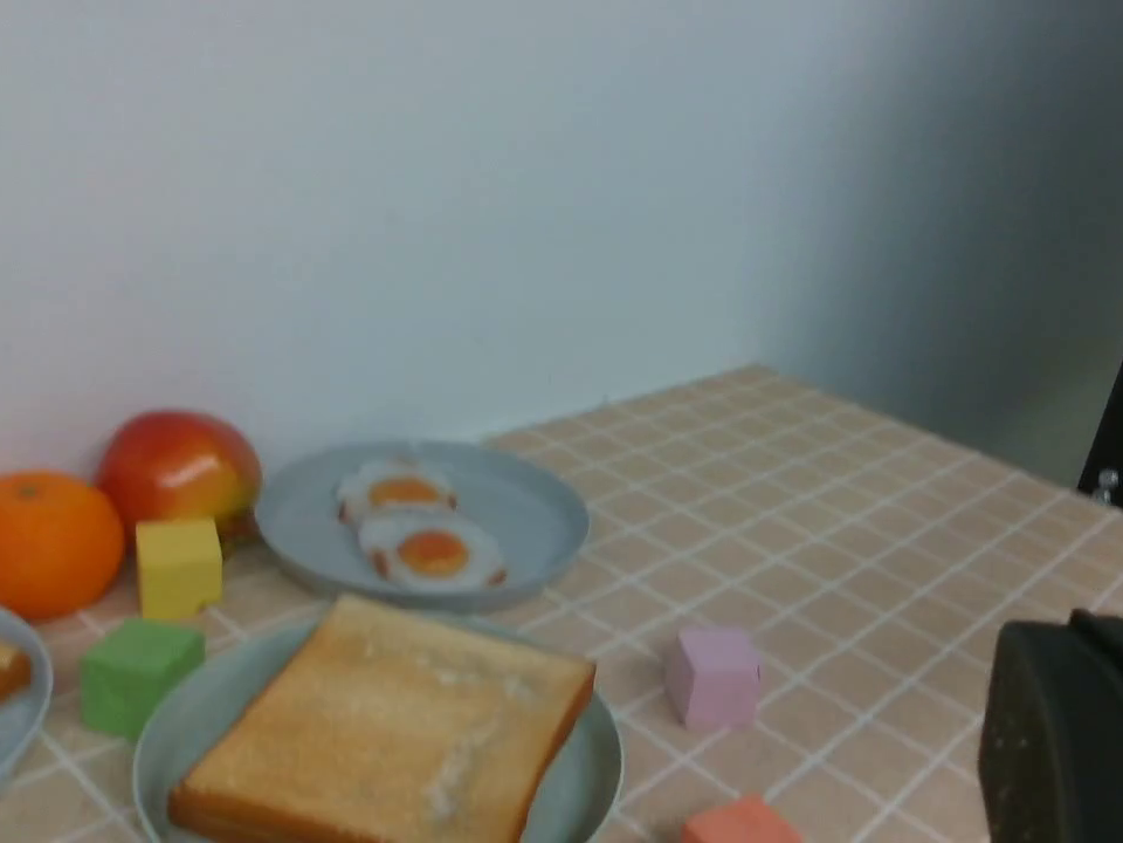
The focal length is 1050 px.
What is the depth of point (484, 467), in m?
0.715
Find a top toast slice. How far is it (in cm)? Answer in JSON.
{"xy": [395, 739], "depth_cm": 41.3}
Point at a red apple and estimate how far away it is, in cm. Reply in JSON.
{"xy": [183, 472], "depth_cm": 54.1}
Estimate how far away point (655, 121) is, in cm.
77.8
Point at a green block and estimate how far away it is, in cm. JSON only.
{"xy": [146, 657], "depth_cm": 44.5}
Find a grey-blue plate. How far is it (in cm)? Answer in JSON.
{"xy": [521, 501], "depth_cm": 69.3}
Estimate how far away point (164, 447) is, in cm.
54.5
